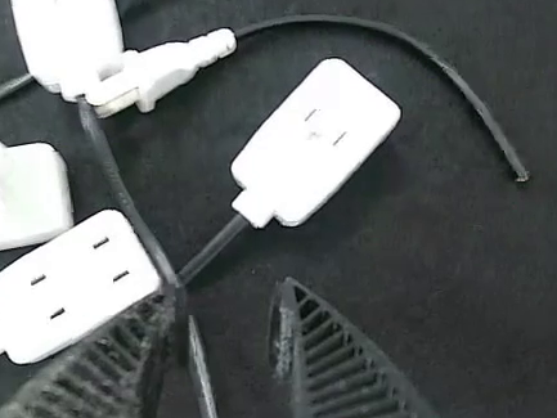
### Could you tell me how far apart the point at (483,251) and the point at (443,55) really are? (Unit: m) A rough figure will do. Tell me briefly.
The 3D distance between the point at (483,251) and the point at (443,55) comes to 0.07 meters.

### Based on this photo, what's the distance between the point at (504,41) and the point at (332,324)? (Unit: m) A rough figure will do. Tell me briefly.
Straight-line distance, the point at (504,41) to the point at (332,324): 0.14 meters.

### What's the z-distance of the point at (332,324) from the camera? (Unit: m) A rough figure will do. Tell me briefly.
The point at (332,324) appears at a camera distance of 0.12 meters.

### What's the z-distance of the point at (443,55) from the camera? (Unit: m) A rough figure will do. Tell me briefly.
From where the picture was taken, the point at (443,55) is about 0.21 meters away.

